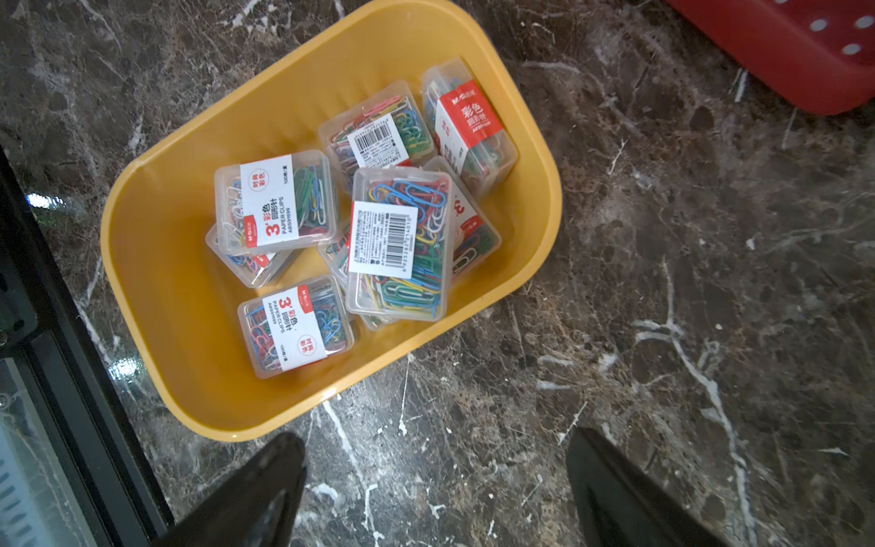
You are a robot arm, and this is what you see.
Distance from the fingertips to the storage box @ 180,299: 19.8 cm.
